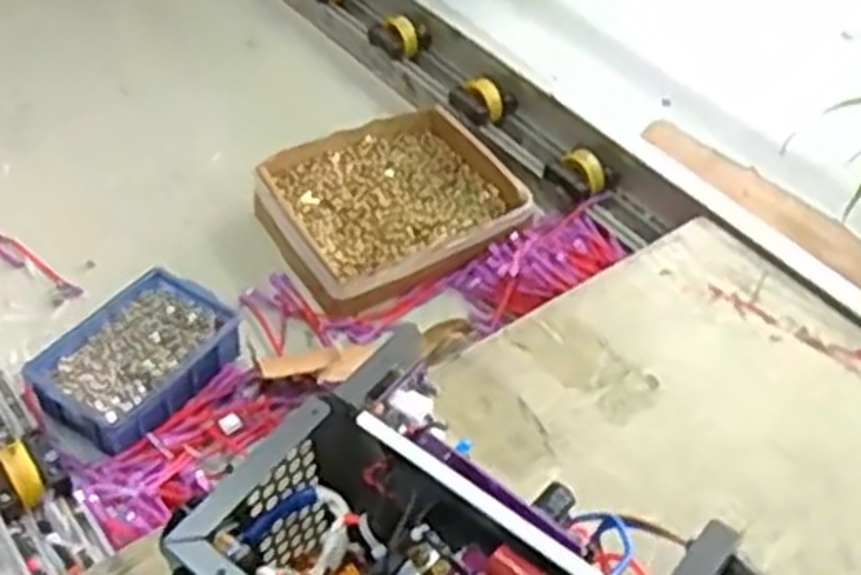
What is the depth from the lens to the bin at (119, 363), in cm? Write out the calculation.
Edges: (55, 422), (216, 298)
Real span parallel to the image plane ≈ 16.4 cm
Span in the image = sqrt((216 - 55)^2 + (422 - 298)^2) = 203 px
Focal length ≈ 1000 px
Depth = focal length * real span / span in the image = 1000 * 16.4 / 203 = 80.8 cm
